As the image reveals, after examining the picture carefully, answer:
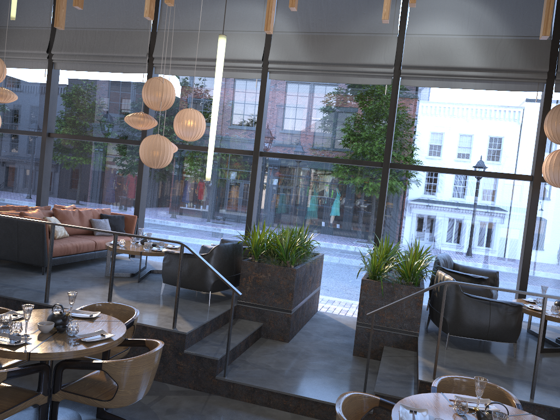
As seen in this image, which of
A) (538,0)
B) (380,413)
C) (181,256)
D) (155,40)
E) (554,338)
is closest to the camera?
(380,413)

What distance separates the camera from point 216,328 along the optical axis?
542cm

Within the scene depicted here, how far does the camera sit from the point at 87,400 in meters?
3.34

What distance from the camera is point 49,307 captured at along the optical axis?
5.09m

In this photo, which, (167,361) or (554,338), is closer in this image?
(167,361)

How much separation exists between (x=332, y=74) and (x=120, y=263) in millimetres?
4493

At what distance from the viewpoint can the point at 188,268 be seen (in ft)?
18.9

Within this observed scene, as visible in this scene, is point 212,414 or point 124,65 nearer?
point 212,414

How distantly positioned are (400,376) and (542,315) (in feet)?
4.61

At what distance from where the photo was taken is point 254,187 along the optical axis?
25.7 ft

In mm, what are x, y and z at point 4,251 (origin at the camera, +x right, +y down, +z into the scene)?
(-3700, 561, 6504)

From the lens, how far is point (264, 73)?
7.76 meters

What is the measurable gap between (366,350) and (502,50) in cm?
459

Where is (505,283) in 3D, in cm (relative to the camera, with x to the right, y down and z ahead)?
(704, 230, 1516)

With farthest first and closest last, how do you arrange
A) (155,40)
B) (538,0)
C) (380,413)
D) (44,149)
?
(44,149) → (155,40) → (538,0) → (380,413)

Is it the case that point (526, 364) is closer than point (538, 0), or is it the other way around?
point (526, 364)

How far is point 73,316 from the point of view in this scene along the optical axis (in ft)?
13.3

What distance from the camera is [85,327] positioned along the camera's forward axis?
12.5 feet

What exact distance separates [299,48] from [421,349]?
4.88 meters

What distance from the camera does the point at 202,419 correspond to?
4097 millimetres

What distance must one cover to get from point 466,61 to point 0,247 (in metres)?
6.95

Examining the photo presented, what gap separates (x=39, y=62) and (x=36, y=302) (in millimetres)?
5659

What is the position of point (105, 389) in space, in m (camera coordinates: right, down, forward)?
(-1.27, 1.30, 3.51)
